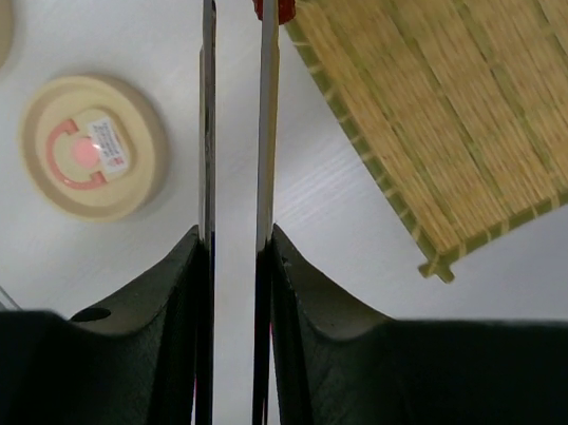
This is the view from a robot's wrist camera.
Query: open gripper how much for the cream round lid near (92, 134)?
A. 117mm
B. 63mm
Result: A.
Query: Report the depth value at the cream round lid near (92, 134).
A. 159mm
B. 305mm
Result: B.
